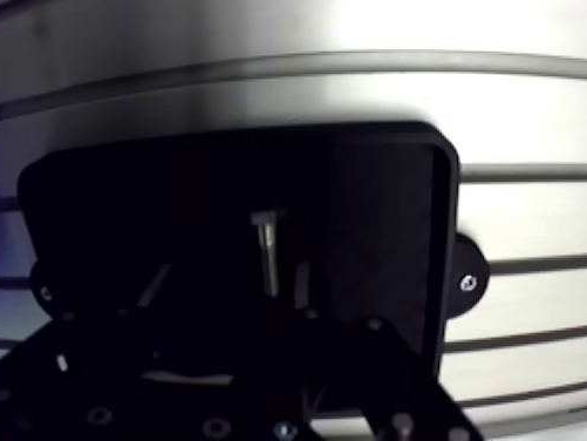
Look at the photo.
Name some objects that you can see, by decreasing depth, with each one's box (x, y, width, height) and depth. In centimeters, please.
1. metal bolt: [459, 274, 19, 18], 20.4 cm
2. black plastic tray: [19, 122, 440, 252], 19.4 cm
3. metal bolt: [87, 407, 27, 20], 7.9 cm

